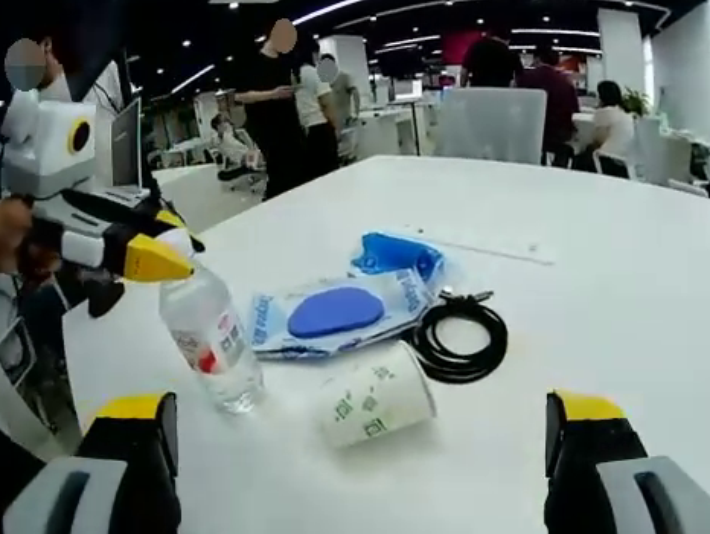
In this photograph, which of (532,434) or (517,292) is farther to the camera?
(517,292)

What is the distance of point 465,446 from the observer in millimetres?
228

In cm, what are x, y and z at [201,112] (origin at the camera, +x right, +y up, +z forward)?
(-291.3, 291.3, 514.2)

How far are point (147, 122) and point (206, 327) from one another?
20.777 ft

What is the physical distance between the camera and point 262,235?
0.69m

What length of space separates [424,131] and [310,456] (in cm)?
425.9

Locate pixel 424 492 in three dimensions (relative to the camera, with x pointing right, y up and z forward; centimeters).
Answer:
(5.3, -17.3, 20.0)

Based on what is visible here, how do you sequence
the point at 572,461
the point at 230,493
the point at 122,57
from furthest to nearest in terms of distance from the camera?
1. the point at 122,57
2. the point at 230,493
3. the point at 572,461

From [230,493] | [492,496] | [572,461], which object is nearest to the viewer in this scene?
[572,461]

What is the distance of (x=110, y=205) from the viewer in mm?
205

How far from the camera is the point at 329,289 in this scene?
44.2 centimetres

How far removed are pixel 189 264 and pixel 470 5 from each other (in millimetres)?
6599

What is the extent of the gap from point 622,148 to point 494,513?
2.62 metres

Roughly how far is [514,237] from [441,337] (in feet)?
0.94

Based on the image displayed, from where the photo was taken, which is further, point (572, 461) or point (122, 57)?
point (122, 57)

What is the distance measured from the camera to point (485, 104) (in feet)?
3.49

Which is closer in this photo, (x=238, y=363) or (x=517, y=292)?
(x=238, y=363)

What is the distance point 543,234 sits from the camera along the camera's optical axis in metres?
0.52

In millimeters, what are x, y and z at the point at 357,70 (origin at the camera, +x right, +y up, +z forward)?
(48, 3641, 5247)

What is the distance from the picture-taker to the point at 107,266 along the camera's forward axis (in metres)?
0.17

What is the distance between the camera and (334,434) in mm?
223

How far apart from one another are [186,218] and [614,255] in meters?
2.33

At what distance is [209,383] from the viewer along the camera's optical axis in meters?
0.26
